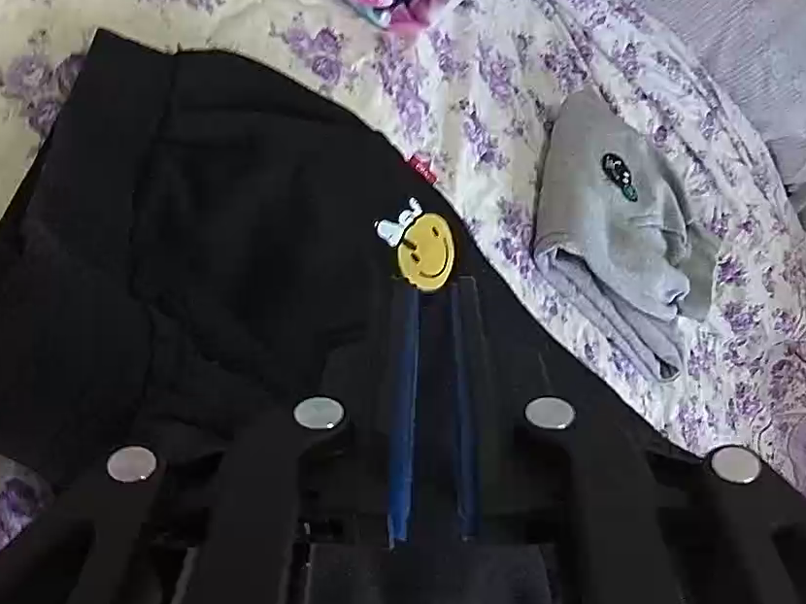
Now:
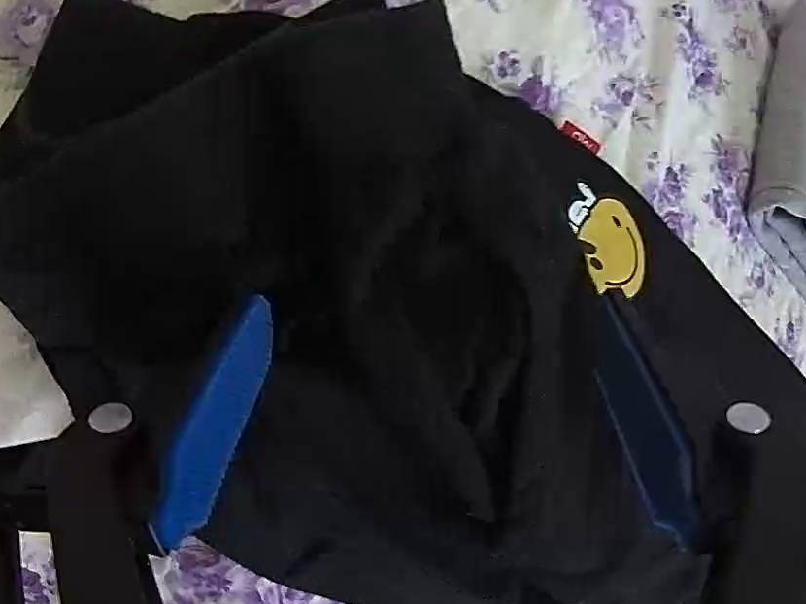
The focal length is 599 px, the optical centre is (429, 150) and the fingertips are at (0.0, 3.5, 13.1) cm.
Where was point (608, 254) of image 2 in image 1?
[425, 253]
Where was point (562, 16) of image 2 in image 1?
[376, 105]
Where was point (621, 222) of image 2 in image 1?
[440, 233]
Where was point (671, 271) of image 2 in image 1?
[481, 282]
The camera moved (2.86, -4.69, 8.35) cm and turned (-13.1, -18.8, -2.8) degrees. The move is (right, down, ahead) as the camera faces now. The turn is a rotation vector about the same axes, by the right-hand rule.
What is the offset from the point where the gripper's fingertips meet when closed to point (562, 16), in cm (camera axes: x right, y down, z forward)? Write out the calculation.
In image 1: (376, 105)
Lens distortion: too large to triangulate
Depth by eye ≈ 24.4 cm
Right of the camera ≈ 5.6 cm
Down from the camera ≈ -5.7 cm
From the fingertips = (right, down, depth) − fingertips = (5.6, -5.7, 24.4) − (0.0, 3.5, 13.1) = (5.6, -9.2, 11.3) cm
If I closed now, would that point be between the fingertips? no
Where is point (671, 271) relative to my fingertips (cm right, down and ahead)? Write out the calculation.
In image 1: (481, 282)
Lens distortion: large, but it mostly cancels out here
Corrected for the turn = (481, 282) rotated by (13.1, 18.8, 2.8) degrees = (686, 155)
Shift in y = 155 − 271 = -116 px
Pixels from centre = 155 − 150 = 5 px
Depth = (focal length × move down − pixels from centre × move ahead) ÷ shift = (599 × (-4.69) − 5 × 8.35) ÷ (-116) = (-2809.31 − 41.75) ÷ (-116) = -2851.06 ÷ (-116) = 24.6 cm
Right of the camera ≈ 10.7 cm
Down from the camera ≈ 5.3 cm
From the fingertips = (right, down, depth) − fingertips = (10.7, 5.3, 24.6) − (0.0, 3.5, 13.1) = (10.7, 1.8, 11.5) cm
If I closed now, would that point be between the fingertips? no
